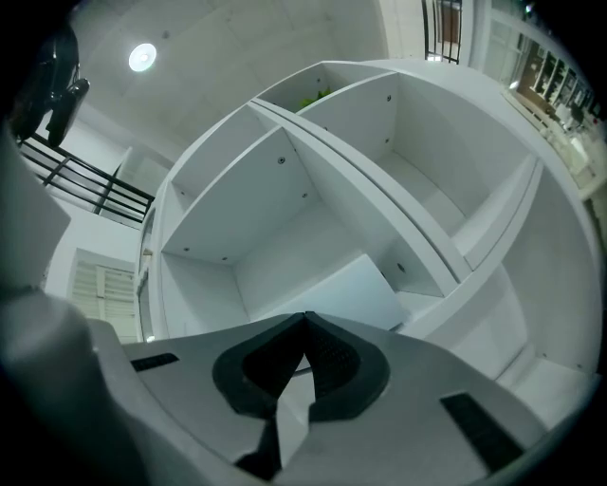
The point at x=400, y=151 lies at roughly 33.5 cm from the camera.
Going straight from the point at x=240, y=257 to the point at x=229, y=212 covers 20.2 cm.
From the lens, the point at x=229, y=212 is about 29.2 cm away.
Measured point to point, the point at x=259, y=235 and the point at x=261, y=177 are 19.1 cm apart.
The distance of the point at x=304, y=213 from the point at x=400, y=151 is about 34.6 cm.
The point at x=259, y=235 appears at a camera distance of 41.2 cm.
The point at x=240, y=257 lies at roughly 45.0 cm from the camera.
